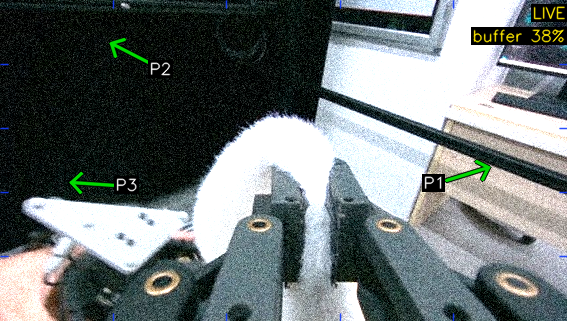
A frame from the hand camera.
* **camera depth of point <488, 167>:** 1169 millimeters
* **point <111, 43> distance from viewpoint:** 1126 millimeters
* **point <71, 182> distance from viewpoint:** 1259 millimeters
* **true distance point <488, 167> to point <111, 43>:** 1584 millimeters
